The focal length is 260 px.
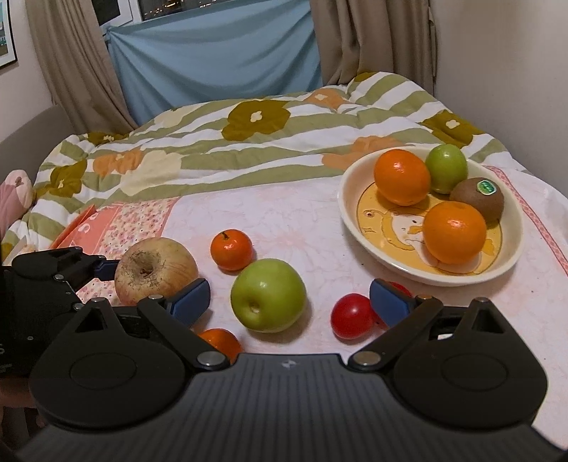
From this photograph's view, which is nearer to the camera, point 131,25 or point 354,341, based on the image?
point 354,341

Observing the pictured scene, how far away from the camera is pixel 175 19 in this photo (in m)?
1.030

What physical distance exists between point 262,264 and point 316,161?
54.4 cm

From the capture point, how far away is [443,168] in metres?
0.244

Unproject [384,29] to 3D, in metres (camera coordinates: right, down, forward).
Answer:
(0.459, -0.887, 0.950)

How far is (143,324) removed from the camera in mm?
77

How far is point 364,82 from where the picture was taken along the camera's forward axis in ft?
3.340

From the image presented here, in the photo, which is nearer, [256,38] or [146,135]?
[146,135]

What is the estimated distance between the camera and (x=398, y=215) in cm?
25.3

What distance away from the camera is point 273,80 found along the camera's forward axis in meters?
1.333

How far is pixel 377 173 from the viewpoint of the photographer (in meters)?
0.254

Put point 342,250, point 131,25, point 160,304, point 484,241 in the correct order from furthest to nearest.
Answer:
point 131,25 > point 342,250 > point 484,241 > point 160,304

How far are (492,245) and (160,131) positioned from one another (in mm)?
1232

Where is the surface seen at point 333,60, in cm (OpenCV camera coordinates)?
(22.4, -76.1, 110.4)

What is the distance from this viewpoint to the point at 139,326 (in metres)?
0.078

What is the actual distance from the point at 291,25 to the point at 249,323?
145.9cm

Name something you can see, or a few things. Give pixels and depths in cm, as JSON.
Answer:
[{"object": "green apple", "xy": [268, 295], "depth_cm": 16.7}, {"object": "mandarin", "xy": [231, 250], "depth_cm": 22.9}, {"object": "cream bowl", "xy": [346, 213], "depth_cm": 22.6}, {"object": "flowered quilt", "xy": [249, 142], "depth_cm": 83.2}]

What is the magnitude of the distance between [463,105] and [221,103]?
112.2 centimetres
